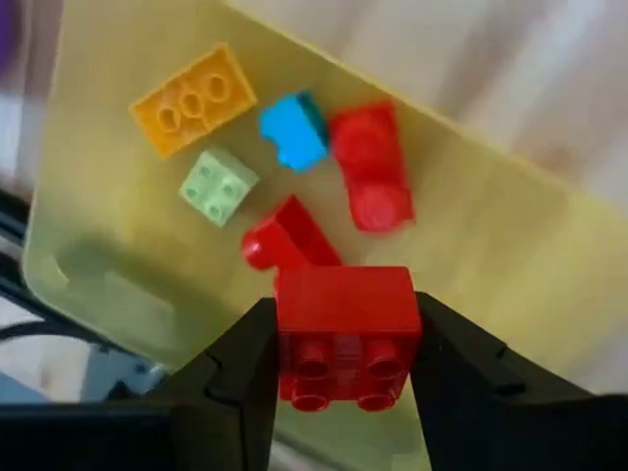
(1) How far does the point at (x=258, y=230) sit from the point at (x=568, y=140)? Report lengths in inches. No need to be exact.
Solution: 6 inches
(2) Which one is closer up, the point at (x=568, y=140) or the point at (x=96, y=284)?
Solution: the point at (x=568, y=140)
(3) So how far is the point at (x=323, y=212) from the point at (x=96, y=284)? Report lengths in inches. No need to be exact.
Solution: 6 inches
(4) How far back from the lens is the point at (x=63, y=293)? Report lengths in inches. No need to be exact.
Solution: 10 inches
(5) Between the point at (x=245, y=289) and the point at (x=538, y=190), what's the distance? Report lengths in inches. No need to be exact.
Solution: 7 inches
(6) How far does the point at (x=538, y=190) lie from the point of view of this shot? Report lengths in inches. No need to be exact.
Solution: 9 inches
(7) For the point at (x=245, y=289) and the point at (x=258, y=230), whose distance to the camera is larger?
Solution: the point at (x=245, y=289)
